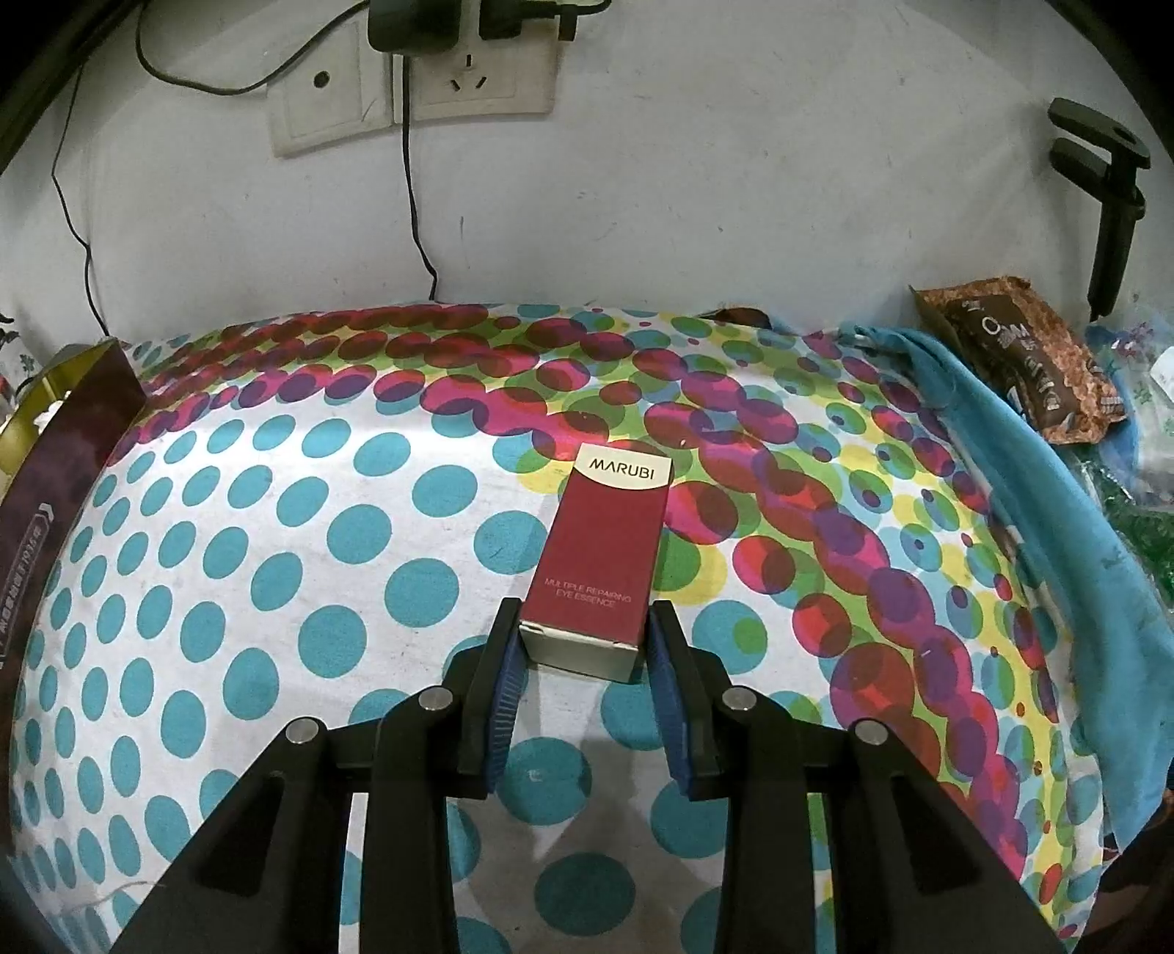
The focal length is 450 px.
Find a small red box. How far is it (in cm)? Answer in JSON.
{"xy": [585, 607], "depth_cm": 10.6}
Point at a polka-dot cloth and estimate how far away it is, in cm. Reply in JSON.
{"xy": [320, 514], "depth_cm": 15.1}
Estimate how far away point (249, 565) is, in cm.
13.5
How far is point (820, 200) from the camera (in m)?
0.192
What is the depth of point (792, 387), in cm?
21.5
